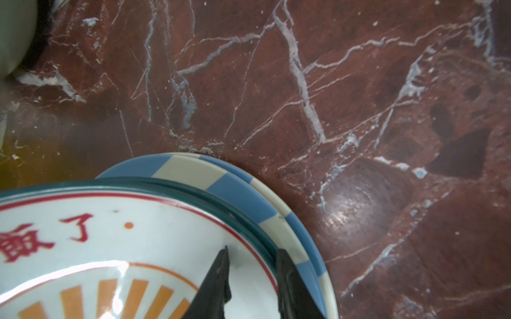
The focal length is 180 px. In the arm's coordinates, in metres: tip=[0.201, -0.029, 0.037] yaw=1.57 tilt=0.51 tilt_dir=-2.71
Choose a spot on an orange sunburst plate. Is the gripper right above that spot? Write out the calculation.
Orange sunburst plate: at (110, 248)
Where the gripper would land: (258, 234)
Error right in the image ≈ -0.074 m
Error up in the image ≈ 0.004 m
Image right, in the arm's axes = (cos(yaw), sin(yaw)) = (cos(1.57), sin(1.57)) = (0.001, 1.000)
Image up, in the arm's axes = (-sin(yaw), cos(yaw)) = (-1.000, 0.001)
Move = error right * image right + error up * image up = -0.074 * (0.001, 1.000) + 0.004 * (-1.000, 0.001) = (-0.004, -0.074) m
Target = tip + move = (0.201, -0.029) + (-0.004, -0.074) = (0.197, -0.103) m
Distance to move = sqrt((-0.004)^2 + (-0.074)^2) = 0.074 m
Lined up (within 0.02 m)? 0.074 >= 0.02, so no
